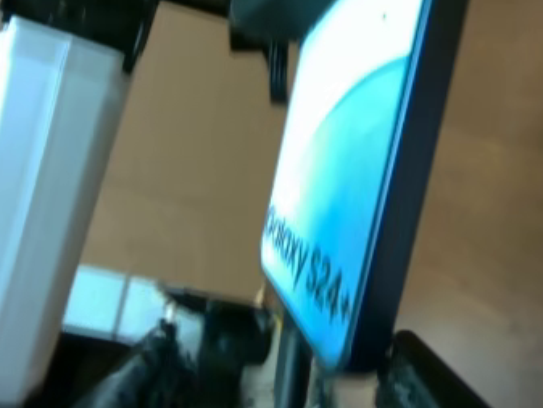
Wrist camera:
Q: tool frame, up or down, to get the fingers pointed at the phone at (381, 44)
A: Move up.
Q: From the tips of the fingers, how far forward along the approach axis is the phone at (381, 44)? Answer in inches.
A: 1.1 inches more.
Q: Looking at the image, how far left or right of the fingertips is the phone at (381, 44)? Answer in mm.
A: 16 millimetres to the right.
